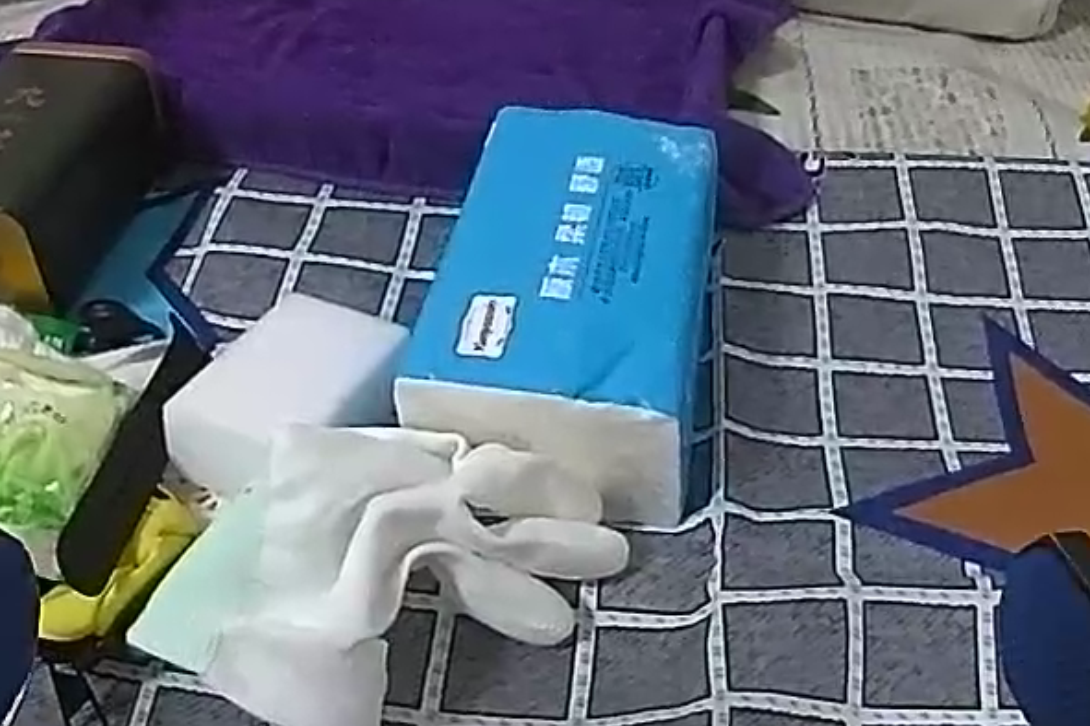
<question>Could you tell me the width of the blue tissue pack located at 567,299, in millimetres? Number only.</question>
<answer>92</answer>
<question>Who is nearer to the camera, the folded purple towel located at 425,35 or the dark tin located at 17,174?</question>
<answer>dark tin</answer>
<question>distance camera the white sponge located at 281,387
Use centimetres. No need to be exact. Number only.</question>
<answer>36</answer>
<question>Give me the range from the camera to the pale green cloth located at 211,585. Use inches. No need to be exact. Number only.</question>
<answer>12</answer>
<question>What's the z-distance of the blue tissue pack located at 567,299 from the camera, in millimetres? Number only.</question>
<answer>358</answer>
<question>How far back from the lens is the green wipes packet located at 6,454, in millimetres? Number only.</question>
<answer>316</answer>
